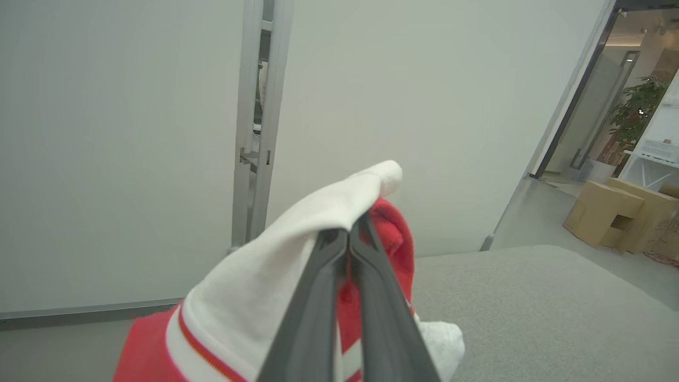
Prompt: Please estimate how far the surface at x=165, y=303 lies from the surface at x=582, y=102. I need it in meters. Format: JSON
Response: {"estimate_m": 4.320}

Prompt: Please estimate how far the surface at x=512, y=345 lies from the surface at x=68, y=151. I need it in meters. Format: JSON
Response: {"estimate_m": 0.873}

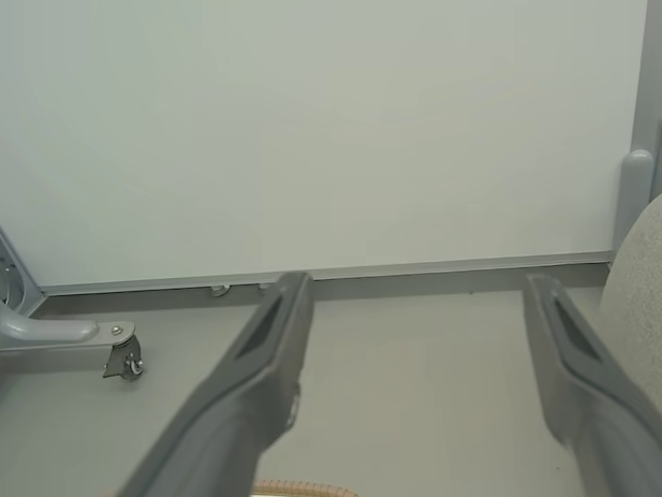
Prompt: Please estimate how far the surface at x=482, y=323 lies from the surface at x=99, y=57. I need it in meters. Format: JSON
Response: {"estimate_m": 0.667}

Prompt: Please estimate how far the surface at x=554, y=17 lies from the surface at x=191, y=20. I need it in meters. Format: JSON
Response: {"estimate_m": 0.450}

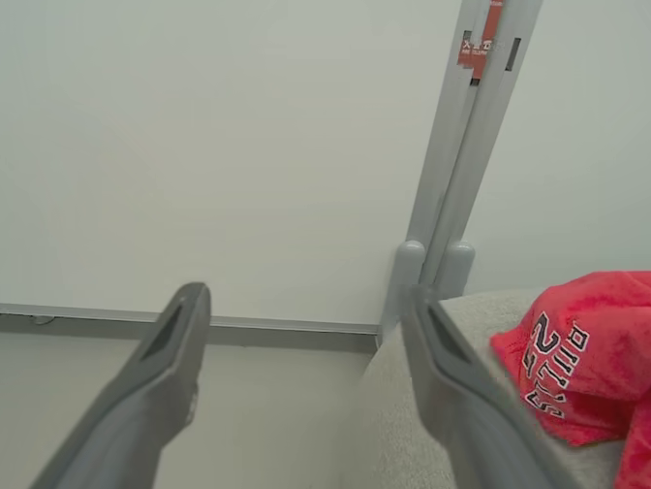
Prompt: Please estimate how far the surface at x=579, y=94 lies from the surface at x=130, y=114. I need it in meters. Format: JSON
Response: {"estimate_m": 0.549}

Prompt: Please estimate how far the surface at x=362, y=16 lies from the surface at x=268, y=41. I need it in meters. Format: JSON
Response: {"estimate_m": 0.107}

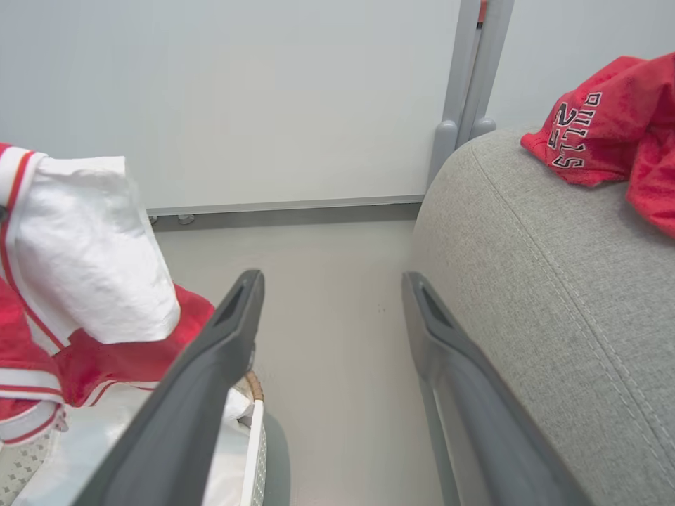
Prompt: Please estimate how far the surface at x=112, y=186 lies from the surface at x=149, y=304. I need it in meters. Format: JSON
Response: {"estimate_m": 0.084}

Prompt: Please estimate how far the surface at x=111, y=286 lies from the surface at x=286, y=126. I need it in meters. Format: JSON
Response: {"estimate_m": 0.533}

